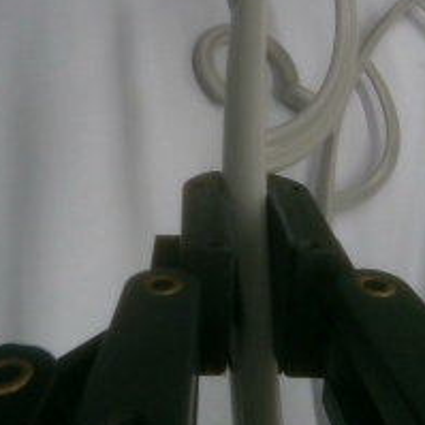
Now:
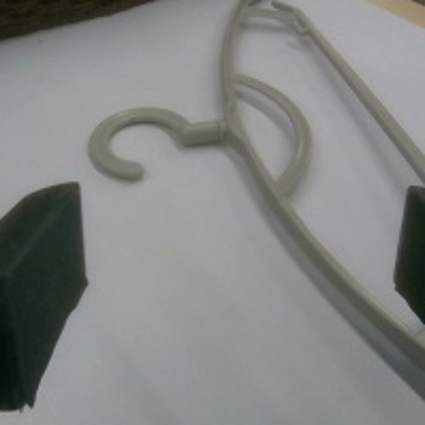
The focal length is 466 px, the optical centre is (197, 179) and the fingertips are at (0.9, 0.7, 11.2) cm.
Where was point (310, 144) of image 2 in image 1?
[386, 177]
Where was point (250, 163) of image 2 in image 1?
[326, 155]
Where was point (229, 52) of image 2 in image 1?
[379, 35]
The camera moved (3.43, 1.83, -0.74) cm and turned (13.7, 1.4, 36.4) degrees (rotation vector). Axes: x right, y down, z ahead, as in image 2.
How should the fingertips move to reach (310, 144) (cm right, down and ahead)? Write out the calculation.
Same point in image 1: (386, 177)
Lens distortion: small
Corrected for the turn = (386, 177) rotated by (-13.7, -1.4, -36.4) degrees = (370, 174)
Disparity in x = 370 - 310 = 60 px
Pixels from centre = 370 - 197 = 173 px
Depth = (focal length × move right - pixels from centre × move ahead) / disparity = (466 × 3.43 - 173 × (-0.74)) / 60 = (1598.38 - (-128.02)) / 60 = 1726.4 / 60 = 28.8 cm
Right of the camera = (x - centre x) × depth / focal length = (310 - 197) × 28.8 / 466 = 7.0 cm
Down from the camera = (y - centre y) × depth / focal length = (144 - 179) × 28.8 / 466 = -2.2 cm
Offset = (right, down, depth) - fingertips = (7.0, -2.2, 28.8) - (0.9, 0.7, 11.2) = (6.1, -2.9, 17.6) cm
Between the fingers? no
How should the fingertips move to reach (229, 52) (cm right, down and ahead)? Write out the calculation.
Same point in image 1: (379, 35)
Lens distortion: small
Corrected for the turn = (379, 35) rotated by (-13.7, -1.4, -36.4) degrees = (276, 75)
Disparity in x = 276 - 229 = 47 px
Pixels from centre = 276 - 197 = 79 px
Depth = (focal length × move right - pixels from centre × move ahead) / disparity = (466 × 3.43 - 79 × (-0.74)) / 47 = (1598.38 - (-58.46)) / 47 = 1656.84 / 47 = 35.3 cm
Right of the camera = (x - centre x) × depth / focal length = (229 - 197) × 35.3 / 466 = 2.4 cm
Down from the camera = (y - centre y) × depth / focal length = (52 - 179) × 35.3 / 466 = -9.6 cm
Offset = (right, down, depth) - fingertips = (2.4, -9.6, 35.3) - (0.9, 0.7, 11.2) = (1.5, -10.3, 24.1) cm
Between the fingers? no
